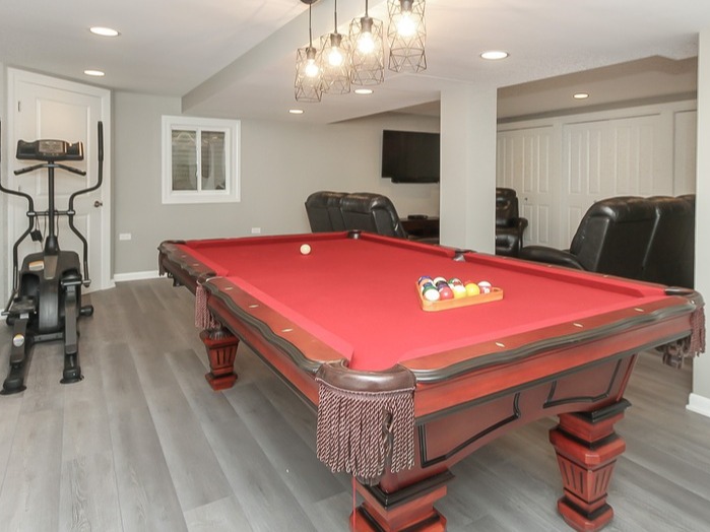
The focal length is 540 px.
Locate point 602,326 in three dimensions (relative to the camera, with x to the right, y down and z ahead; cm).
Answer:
(66, 16, 141)

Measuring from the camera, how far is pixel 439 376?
1.11 metres

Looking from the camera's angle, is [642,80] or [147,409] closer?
[147,409]

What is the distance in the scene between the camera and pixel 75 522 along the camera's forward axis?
1.87 meters

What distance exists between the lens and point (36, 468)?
7.37ft

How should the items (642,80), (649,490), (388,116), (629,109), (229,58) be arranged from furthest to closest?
(388,116) > (629,109) > (642,80) > (229,58) > (649,490)

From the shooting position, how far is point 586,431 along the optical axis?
1672mm

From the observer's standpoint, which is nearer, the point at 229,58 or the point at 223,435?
the point at 223,435

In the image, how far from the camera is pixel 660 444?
234 cm

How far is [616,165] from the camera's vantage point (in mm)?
6788

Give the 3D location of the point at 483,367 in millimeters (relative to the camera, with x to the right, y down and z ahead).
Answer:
(285, 223, 1180)

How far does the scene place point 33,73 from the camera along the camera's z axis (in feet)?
16.0

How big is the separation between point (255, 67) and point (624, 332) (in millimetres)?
3323

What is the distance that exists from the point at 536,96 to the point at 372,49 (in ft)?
15.1

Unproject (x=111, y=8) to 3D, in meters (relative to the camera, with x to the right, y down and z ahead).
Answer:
(-1.37, -1.45, 3.14)

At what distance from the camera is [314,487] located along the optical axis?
2069 millimetres

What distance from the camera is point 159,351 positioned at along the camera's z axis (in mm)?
3797

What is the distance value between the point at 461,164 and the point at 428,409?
3674mm

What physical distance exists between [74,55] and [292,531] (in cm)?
402

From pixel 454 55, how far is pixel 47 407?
310 cm

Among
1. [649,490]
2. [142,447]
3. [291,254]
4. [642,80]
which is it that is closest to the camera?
[649,490]

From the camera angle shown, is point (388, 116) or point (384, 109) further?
point (388, 116)

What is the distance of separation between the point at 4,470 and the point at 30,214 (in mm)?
2804
